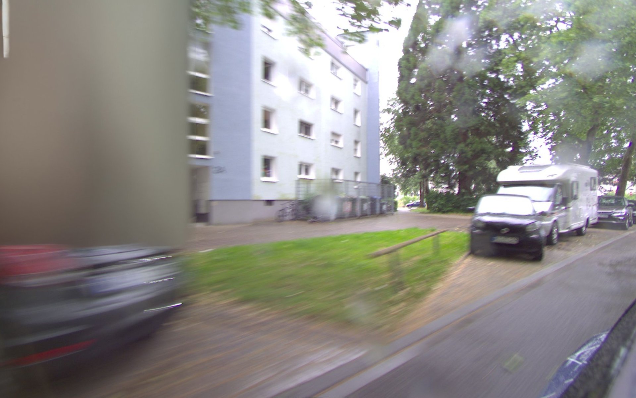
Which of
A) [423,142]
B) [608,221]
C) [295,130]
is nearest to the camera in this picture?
[608,221]

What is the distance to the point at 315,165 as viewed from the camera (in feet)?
77.0

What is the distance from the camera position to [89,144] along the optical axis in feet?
43.3

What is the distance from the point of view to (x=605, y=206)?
15746 millimetres

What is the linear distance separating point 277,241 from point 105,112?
924cm

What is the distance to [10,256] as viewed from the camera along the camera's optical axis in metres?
2.18

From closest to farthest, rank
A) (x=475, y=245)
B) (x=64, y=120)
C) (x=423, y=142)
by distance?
1. (x=475, y=245)
2. (x=64, y=120)
3. (x=423, y=142)

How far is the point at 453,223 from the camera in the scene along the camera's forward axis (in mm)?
17099

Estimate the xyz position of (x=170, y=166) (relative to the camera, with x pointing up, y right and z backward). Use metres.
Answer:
(1.12, -5.97, -13.69)

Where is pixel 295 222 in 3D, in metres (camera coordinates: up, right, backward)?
(-1.34, -0.94, -16.61)

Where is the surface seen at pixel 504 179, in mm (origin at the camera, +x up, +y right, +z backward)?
(560, 6936, -11976)

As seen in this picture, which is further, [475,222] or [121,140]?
[121,140]

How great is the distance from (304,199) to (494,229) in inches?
481

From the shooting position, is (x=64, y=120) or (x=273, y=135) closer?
(x=64, y=120)

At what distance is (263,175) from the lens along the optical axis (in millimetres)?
19001

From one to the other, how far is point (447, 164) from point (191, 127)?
18.8 m

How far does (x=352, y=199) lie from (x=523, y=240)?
43.1 ft

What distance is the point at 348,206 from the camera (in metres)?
20.3

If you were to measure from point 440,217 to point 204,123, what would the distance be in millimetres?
15180

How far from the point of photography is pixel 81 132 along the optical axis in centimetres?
1264

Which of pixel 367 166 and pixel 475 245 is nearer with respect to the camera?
pixel 475 245

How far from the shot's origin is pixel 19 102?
37.4 ft

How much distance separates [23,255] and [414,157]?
91.5ft
